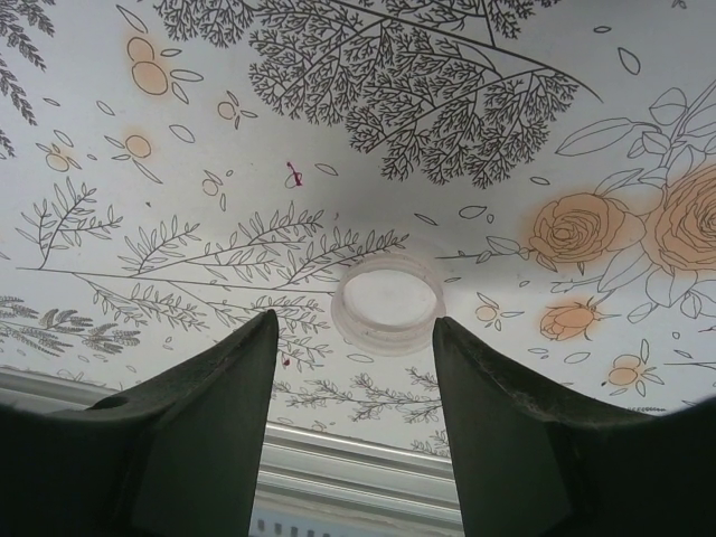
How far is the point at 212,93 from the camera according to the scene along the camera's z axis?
13.3 cm

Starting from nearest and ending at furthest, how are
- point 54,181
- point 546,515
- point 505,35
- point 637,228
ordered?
point 546,515, point 505,35, point 637,228, point 54,181

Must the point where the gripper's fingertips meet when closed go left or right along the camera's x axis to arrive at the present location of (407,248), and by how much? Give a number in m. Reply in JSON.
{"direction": "right", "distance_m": 0.019}

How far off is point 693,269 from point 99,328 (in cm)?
24.1

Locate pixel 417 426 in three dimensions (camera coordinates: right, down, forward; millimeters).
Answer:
(28, 77, 212)

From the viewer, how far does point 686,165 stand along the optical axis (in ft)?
0.414

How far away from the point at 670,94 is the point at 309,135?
0.332 feet

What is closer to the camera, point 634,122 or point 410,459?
point 634,122

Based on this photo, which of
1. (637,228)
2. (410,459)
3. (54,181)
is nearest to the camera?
(637,228)

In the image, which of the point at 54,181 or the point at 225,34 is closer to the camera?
the point at 225,34

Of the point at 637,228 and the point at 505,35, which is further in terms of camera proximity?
the point at 637,228

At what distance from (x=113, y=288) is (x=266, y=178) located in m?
0.093

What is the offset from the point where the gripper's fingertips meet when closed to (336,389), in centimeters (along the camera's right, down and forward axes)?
(-0.9, 3.8, 5.5)

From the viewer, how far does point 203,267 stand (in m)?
0.173

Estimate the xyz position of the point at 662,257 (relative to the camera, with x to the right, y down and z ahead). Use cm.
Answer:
(10.0, -0.3, 14.4)

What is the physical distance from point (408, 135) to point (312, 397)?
0.133 metres

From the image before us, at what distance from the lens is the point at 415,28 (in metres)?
0.116

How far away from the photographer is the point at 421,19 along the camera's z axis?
11.5 cm

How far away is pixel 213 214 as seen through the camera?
0.158 m

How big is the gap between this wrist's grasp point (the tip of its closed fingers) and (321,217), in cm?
3.8

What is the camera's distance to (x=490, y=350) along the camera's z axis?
108mm

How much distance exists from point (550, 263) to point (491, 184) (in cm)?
3.7

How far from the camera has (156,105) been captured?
138 millimetres

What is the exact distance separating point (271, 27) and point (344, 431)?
0.181 m

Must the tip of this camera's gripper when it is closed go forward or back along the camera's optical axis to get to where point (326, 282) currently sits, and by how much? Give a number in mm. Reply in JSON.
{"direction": "forward", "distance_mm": 20}

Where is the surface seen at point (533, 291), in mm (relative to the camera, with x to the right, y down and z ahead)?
(62, 9, 159)

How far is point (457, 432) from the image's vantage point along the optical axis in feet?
0.367
